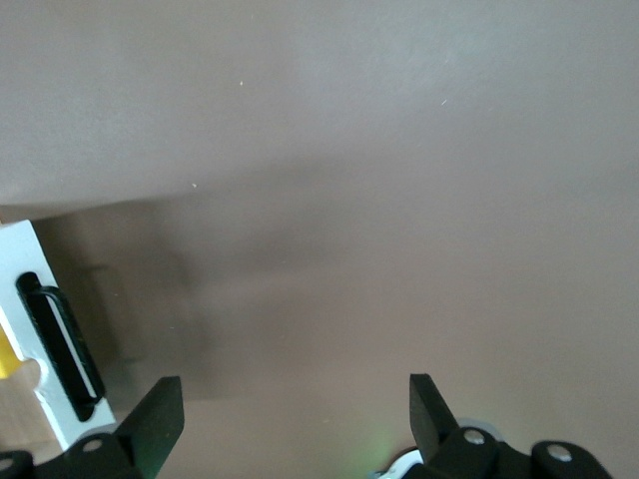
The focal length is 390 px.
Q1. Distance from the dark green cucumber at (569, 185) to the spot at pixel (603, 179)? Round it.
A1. no dark green cucumber in this image

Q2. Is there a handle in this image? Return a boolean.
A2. true

